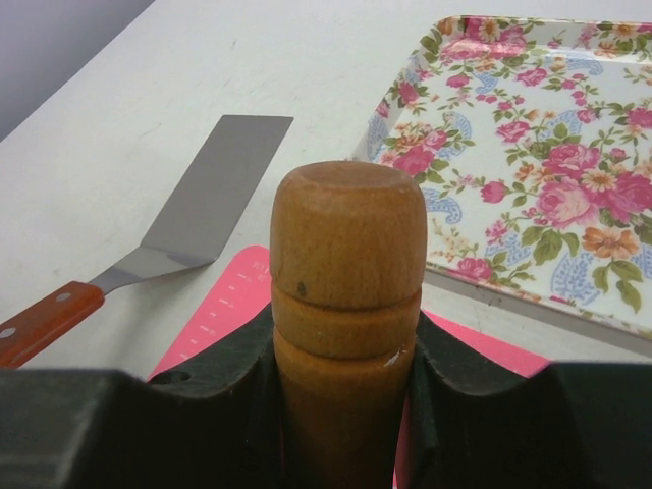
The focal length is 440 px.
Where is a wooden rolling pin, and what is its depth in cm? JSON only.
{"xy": [348, 208], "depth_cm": 7.3}
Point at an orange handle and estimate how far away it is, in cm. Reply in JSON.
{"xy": [18, 338], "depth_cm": 21.0}
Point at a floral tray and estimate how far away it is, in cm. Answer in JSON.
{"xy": [586, 137], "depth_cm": 26.1}
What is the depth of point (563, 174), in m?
0.252
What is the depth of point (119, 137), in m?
0.405
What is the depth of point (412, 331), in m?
0.086
